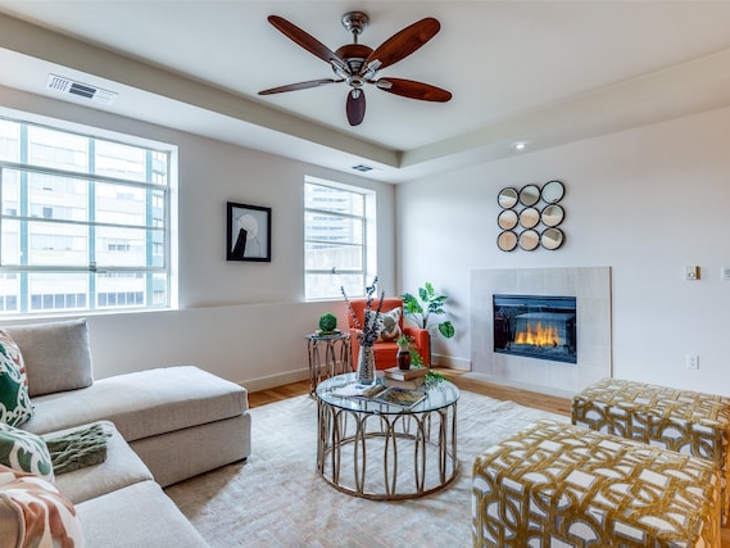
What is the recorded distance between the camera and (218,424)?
237 cm

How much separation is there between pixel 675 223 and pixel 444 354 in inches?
113

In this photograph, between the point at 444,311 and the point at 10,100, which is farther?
the point at 444,311

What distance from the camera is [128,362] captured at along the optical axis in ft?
10.7

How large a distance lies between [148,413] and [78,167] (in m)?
2.34

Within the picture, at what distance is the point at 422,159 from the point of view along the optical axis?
4650mm

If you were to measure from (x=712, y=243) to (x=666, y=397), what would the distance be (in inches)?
71.8

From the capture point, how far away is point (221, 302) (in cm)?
393

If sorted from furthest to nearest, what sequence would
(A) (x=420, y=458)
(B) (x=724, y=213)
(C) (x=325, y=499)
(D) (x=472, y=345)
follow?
(D) (x=472, y=345) → (B) (x=724, y=213) → (A) (x=420, y=458) → (C) (x=325, y=499)

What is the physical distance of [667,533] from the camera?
1.12 metres

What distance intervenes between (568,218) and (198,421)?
382 cm

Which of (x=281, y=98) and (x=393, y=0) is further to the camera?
(x=281, y=98)

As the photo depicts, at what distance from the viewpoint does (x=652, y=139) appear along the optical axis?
3.47 meters

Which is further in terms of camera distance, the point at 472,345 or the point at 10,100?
the point at 472,345

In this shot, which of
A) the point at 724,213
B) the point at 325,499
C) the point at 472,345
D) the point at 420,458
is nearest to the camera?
the point at 325,499

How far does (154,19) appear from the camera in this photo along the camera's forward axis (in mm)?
2411

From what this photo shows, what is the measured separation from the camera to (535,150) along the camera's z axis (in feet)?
13.7

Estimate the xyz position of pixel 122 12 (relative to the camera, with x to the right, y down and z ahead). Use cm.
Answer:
(-144, -155, 234)

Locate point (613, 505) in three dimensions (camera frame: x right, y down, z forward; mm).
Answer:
(812, 753, 1246)

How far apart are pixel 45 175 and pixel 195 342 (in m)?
1.78

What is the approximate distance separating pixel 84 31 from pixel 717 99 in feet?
15.1

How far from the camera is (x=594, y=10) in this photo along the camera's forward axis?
228cm

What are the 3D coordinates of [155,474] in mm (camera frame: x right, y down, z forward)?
(-1123, 1077, 2114)
